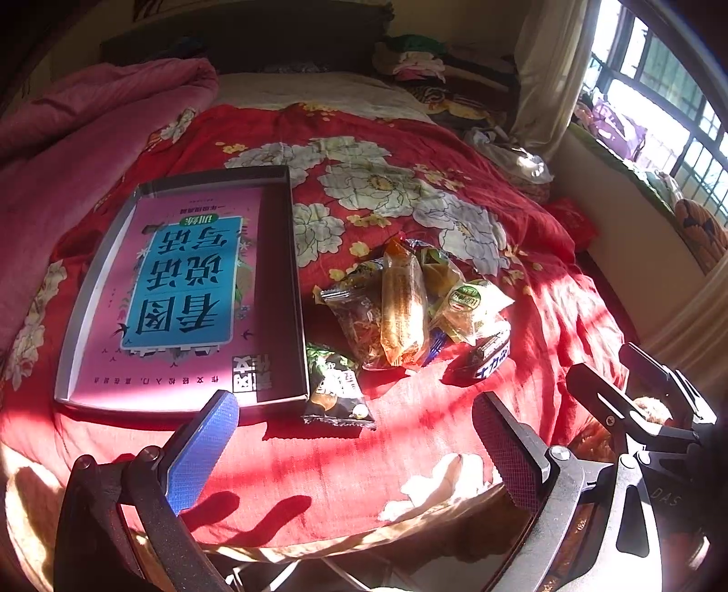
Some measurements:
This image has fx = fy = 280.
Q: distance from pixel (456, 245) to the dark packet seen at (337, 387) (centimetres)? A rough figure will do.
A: 23 cm
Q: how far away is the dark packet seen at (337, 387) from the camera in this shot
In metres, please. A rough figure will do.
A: 0.18 m, roughly.
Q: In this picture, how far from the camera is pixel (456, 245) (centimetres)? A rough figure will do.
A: Pixel (456, 245) sits about 31 cm away.
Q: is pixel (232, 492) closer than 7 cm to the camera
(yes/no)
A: No.
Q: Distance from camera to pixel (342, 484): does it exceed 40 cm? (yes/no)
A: No.
